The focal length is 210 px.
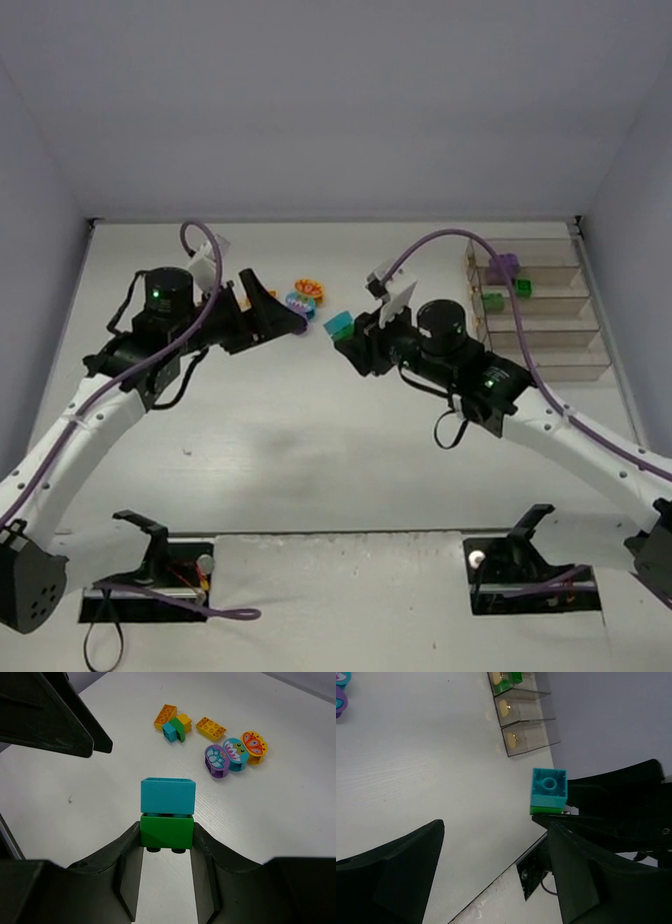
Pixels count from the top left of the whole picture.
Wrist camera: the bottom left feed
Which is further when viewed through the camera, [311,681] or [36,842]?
[311,681]

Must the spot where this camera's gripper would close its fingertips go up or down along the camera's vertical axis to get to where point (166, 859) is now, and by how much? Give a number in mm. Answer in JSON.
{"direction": "down", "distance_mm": 90}

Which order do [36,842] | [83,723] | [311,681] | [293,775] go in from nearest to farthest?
[83,723]
[293,775]
[36,842]
[311,681]

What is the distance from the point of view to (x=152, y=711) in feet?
1.72

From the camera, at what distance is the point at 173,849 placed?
5.09 inches

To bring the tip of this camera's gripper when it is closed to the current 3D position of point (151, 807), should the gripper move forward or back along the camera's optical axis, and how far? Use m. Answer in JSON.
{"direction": "back", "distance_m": 0.027}

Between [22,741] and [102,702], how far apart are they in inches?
20.18

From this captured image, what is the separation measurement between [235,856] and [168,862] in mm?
297

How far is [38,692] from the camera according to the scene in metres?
0.12

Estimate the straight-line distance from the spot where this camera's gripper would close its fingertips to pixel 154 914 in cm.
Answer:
25.3

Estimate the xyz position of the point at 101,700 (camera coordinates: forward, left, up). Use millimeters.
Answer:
(573, 182, 270)

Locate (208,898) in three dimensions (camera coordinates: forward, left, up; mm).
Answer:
(78, -16, -38)

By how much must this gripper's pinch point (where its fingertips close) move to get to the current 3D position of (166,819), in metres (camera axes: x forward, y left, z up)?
(-0.027, 0.000, 0.007)

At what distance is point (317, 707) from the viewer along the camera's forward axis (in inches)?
17.67

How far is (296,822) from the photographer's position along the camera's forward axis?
0.36m

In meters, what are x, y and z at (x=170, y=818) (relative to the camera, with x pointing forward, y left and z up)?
(0.122, -0.003, -0.013)

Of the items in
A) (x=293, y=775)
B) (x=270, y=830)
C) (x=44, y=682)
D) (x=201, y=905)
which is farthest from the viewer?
(x=293, y=775)

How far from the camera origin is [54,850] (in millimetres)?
409

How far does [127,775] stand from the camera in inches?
17.93

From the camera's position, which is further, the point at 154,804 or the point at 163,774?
the point at 163,774

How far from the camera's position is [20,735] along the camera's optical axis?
11.9 cm

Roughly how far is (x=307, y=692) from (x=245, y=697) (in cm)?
15.0

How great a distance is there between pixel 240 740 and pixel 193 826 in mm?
338

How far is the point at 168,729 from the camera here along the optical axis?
1.479ft

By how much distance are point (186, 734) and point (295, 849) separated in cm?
31.8

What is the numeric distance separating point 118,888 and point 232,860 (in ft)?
0.14

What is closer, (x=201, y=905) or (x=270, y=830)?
(x=201, y=905)
